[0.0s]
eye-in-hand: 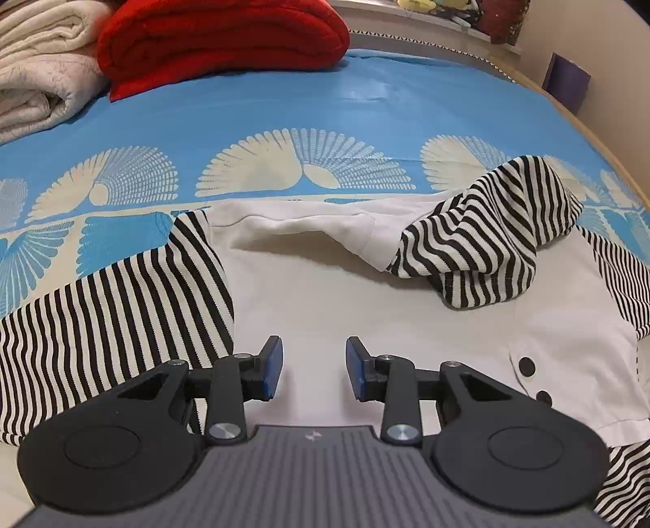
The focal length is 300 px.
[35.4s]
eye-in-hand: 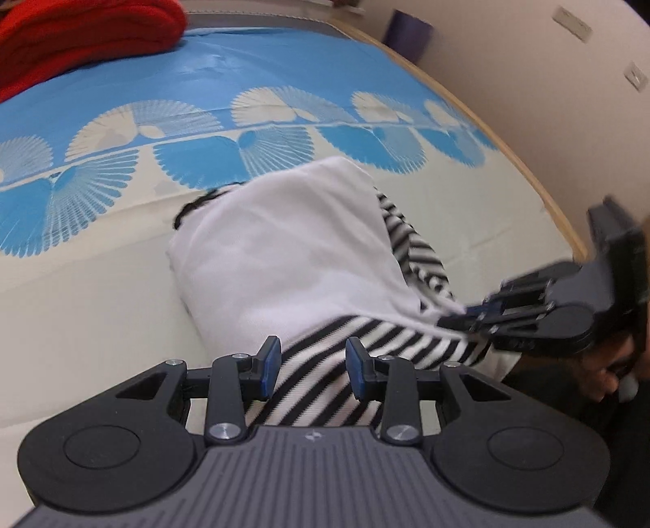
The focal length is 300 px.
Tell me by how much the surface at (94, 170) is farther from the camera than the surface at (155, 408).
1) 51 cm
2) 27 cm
2
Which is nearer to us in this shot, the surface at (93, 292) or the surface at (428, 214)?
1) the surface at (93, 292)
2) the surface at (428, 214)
1
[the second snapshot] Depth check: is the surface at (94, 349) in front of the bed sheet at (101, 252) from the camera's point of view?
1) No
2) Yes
2
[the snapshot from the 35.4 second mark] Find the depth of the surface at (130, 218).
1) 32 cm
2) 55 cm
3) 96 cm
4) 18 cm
1
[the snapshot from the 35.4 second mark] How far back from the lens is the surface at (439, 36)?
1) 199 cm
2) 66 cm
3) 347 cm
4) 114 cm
4
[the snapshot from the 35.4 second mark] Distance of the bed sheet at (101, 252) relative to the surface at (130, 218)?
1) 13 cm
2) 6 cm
2
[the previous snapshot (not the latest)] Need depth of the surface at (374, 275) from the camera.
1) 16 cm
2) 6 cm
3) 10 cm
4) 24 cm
4
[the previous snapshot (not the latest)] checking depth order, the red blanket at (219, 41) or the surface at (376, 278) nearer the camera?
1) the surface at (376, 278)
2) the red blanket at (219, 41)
1
